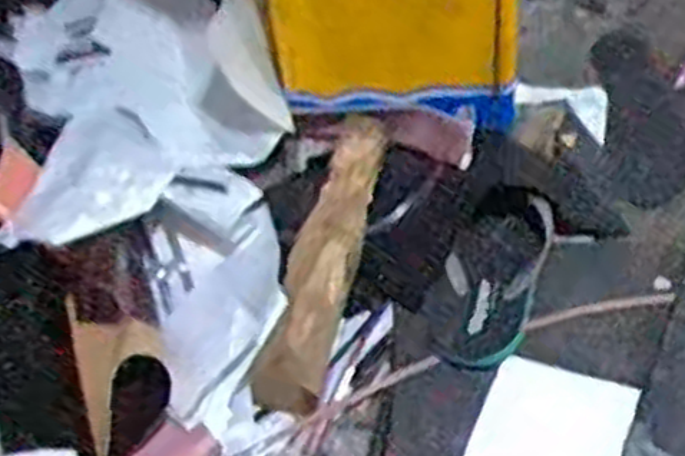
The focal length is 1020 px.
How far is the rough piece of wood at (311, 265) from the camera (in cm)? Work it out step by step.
Endpoints: (372, 118), (277, 412)
Actual size: about 28.4 cm
Size in the image = sqrt((372 - 277)^2 + (412 - 118)^2) = 309 px
Distance from the camera = focal length * actual size / size in the image = 1020 * 28.4 / 309 = 93.7 cm
